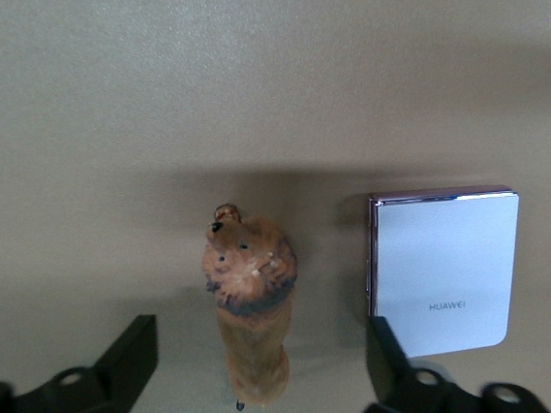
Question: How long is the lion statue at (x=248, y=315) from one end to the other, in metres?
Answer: Approximately 0.096 metres.

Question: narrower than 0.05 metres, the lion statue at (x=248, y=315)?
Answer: yes

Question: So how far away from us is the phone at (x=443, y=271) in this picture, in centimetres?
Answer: I'd say 19.1 centimetres.

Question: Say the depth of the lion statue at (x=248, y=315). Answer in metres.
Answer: Looks like 0.155 metres.

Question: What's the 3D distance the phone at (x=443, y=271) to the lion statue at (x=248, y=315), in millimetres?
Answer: 103 millimetres

